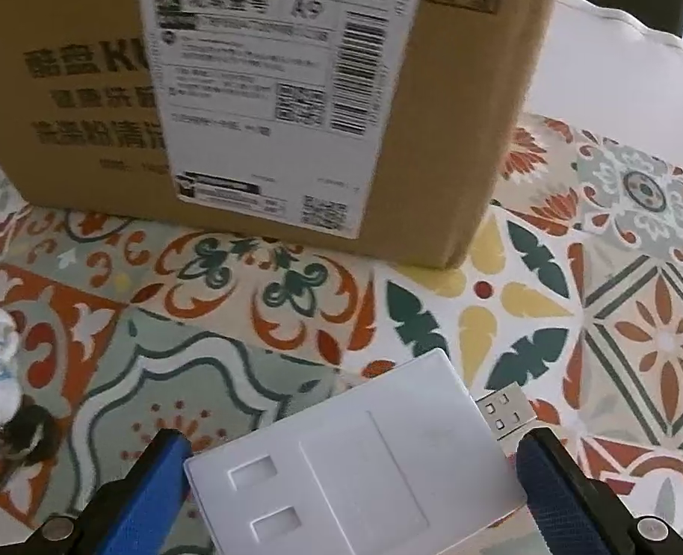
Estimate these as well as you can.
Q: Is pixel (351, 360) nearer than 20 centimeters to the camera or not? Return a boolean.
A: True
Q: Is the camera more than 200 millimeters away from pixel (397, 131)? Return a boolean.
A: False
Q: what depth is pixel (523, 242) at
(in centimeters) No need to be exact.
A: ~20 centimeters
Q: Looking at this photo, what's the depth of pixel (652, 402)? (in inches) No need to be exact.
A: ~6 inches
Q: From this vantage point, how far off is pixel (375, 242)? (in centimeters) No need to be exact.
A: ~18 centimeters
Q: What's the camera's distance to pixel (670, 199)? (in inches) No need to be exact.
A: ~9 inches
